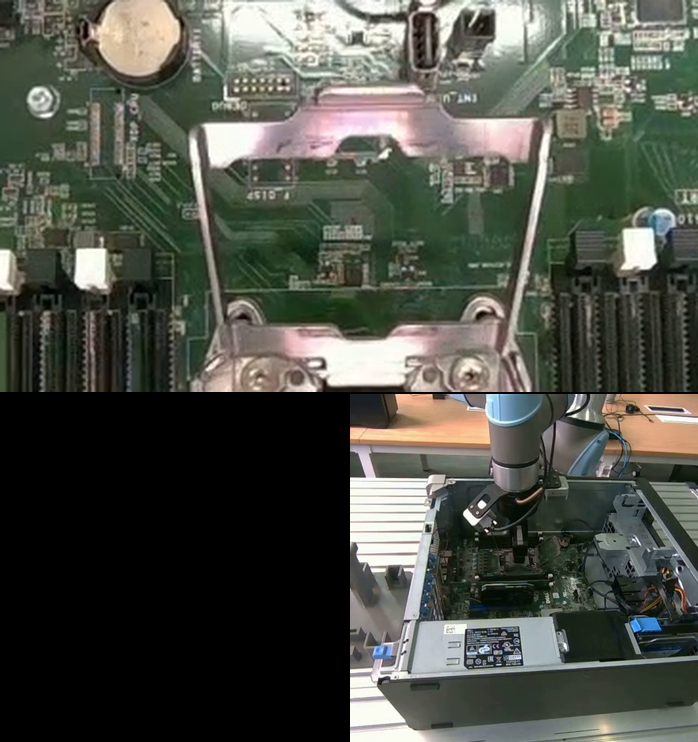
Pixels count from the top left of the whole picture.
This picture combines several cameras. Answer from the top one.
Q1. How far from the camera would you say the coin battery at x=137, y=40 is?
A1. ~173 millimeters

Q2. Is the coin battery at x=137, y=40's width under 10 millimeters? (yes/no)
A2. No

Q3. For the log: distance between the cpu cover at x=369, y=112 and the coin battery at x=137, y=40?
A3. ~56 millimeters

